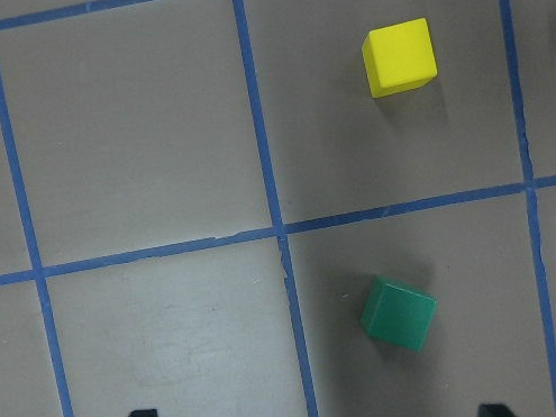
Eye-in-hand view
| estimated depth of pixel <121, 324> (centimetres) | 50.6 |
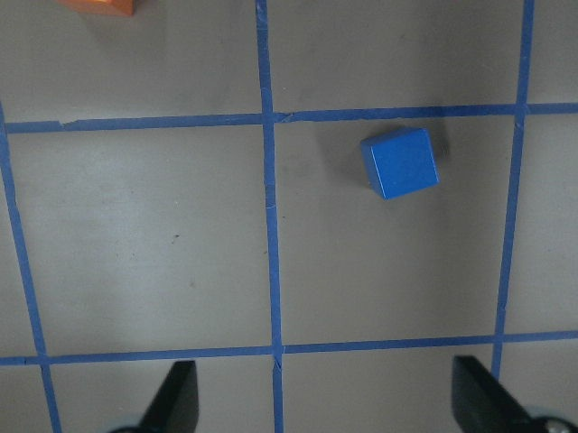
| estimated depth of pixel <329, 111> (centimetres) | 38.9 |
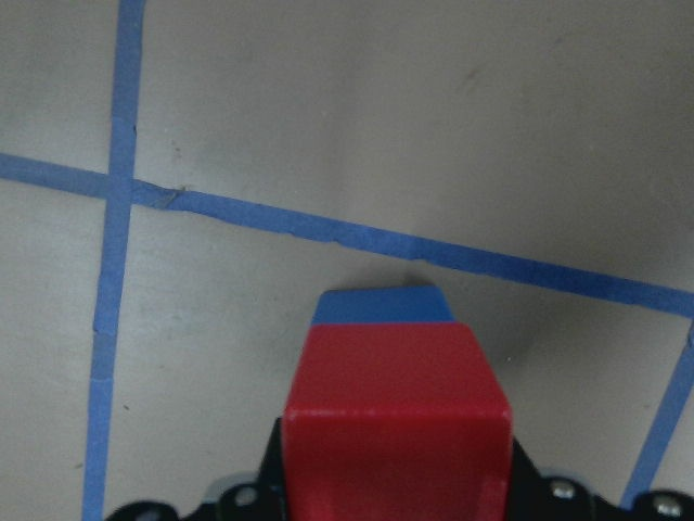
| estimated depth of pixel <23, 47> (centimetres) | 18.6 |
